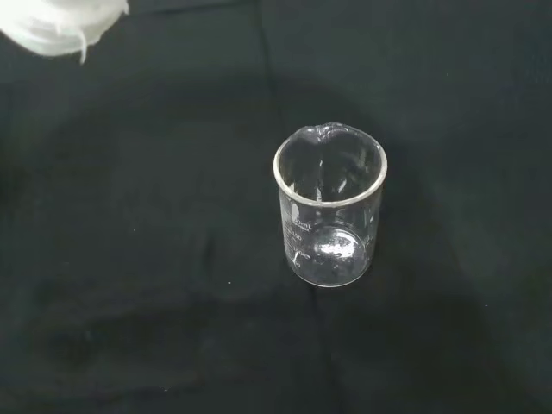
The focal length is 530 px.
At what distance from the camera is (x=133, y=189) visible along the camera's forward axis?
433mm

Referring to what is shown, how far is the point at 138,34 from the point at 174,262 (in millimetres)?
282

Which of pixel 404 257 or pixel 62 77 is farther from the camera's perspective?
pixel 62 77

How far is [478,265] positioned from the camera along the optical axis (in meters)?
0.379

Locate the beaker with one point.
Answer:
(329,210)

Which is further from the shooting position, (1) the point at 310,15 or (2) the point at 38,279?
(1) the point at 310,15

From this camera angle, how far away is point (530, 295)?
0.364 m

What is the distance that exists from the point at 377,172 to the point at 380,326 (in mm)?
108

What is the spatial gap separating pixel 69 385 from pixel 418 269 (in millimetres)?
248

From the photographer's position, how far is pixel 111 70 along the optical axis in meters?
0.522

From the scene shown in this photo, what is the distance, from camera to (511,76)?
49.0 cm

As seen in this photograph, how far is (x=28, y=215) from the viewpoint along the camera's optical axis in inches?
16.66

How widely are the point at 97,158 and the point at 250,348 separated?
219mm

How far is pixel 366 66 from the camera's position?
0.508m

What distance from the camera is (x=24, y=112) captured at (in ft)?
1.615

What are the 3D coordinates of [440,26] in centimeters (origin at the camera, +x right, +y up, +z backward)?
(16.4, 18.4, -53.8)

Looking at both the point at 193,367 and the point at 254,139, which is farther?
the point at 254,139

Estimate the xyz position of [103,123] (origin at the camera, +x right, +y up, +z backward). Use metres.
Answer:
(-0.159, 0.076, -0.479)
